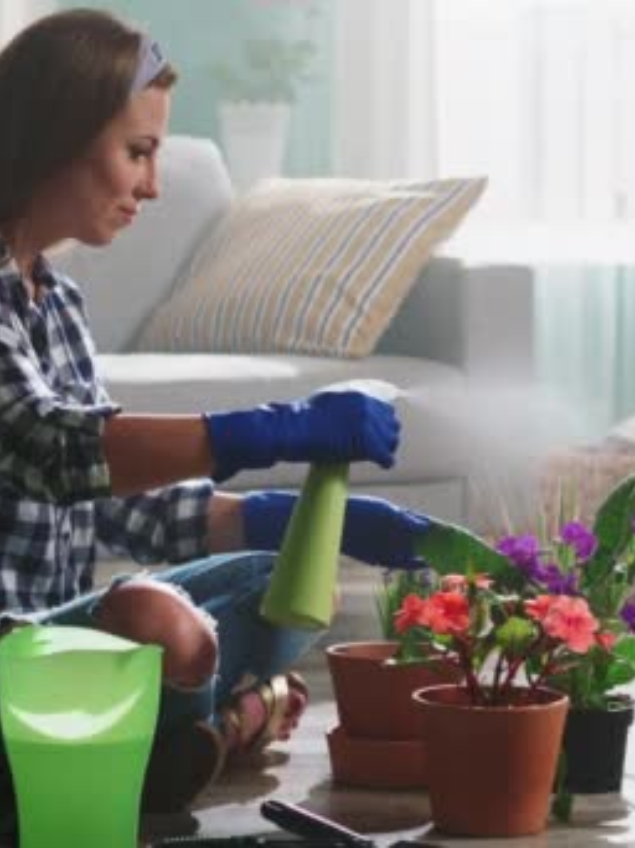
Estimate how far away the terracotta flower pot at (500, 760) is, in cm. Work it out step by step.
Endpoints: (413, 699), (568, 700)
True size ≈ 13.7 cm
Size in the image = √((568 - 413)² + (700 - 699)²) = 155 px
Focal length ≈ 2210 px
Depth = focal length · true size / size in the image = 2210 · 13.7 / 155 = 195.3 cm
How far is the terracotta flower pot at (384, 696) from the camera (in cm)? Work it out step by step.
Endpoints: (330, 679), (458, 679)
True size ≈ 12.8 cm
Size in the image = 458 - 330 = 128 px
Depth = focal length · true size / size in the image = 2210 · 12.8 / 128 = 221.0 cm
